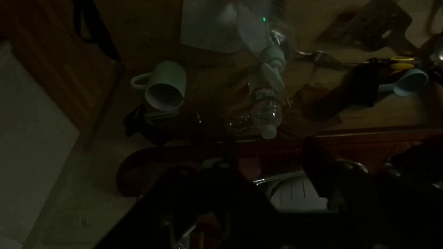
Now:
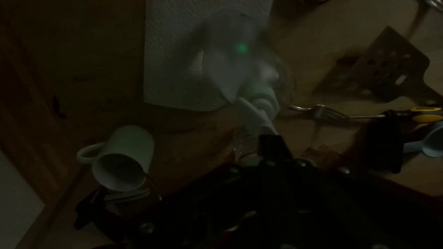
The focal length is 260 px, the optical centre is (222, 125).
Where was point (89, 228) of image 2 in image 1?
[135, 136]
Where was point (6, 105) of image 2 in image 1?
[26, 26]
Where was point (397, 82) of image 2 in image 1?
[383, 36]
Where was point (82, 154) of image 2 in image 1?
[134, 82]
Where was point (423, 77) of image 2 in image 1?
[405, 32]
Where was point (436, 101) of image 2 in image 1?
[412, 52]
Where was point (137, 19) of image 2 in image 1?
out of view
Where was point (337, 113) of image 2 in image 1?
[332, 58]
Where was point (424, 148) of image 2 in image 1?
[396, 89]
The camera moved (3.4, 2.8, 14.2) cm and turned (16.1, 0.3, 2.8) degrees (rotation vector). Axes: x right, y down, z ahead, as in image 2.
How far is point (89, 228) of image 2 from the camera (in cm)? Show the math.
Same point in image 1: (135, 136)
Lens distortion: small
Corrected for the turn = (135, 136) rotated by (-16.1, -0.3, -2.8) degrees = (131, 217)
Shift in x = 131 − 89 = 42 px
Pixels from centre = 131 − 222 = -91 px
Depth = (focal length × move right − pixels from centre × move ahead) ÷ shift = (260 × 3.4 − (-91) × 14.2) ÷ 42 = (884 − (-1292.2)) ÷ 42 = 2176.2 ÷ 42 = 51.8 cm
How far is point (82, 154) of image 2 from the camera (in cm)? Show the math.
Same point in image 1: (134, 82)
Lens distortion: small
Corrected for the turn = (134, 82) rotated by (-16.1, -0.3, -2.8) degrees = (133, 160)
Shift in x = 133 − 82 = 51 px
Pixels from centre = 133 − 222 = -89 px
Depth = (focal length × move right − pixels from centre × move ahead) ÷ shift = (260 × 3.4 − (-89) × 14.2) ÷ 51 = (884 − (-1263.8)) ÷ 51 = 2147.8 ÷ 51 = 42.1 cm
